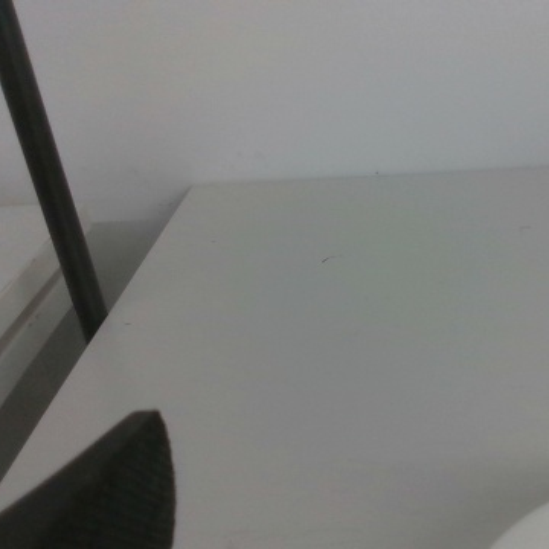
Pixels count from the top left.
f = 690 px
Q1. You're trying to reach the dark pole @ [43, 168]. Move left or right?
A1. left

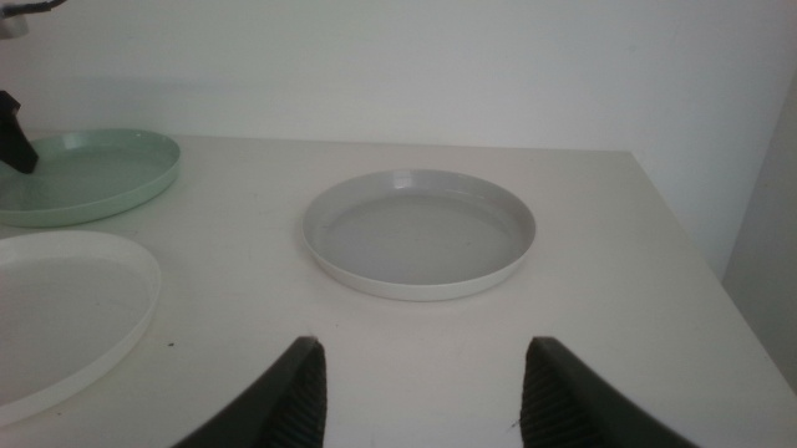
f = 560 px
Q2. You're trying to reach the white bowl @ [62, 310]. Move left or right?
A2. left

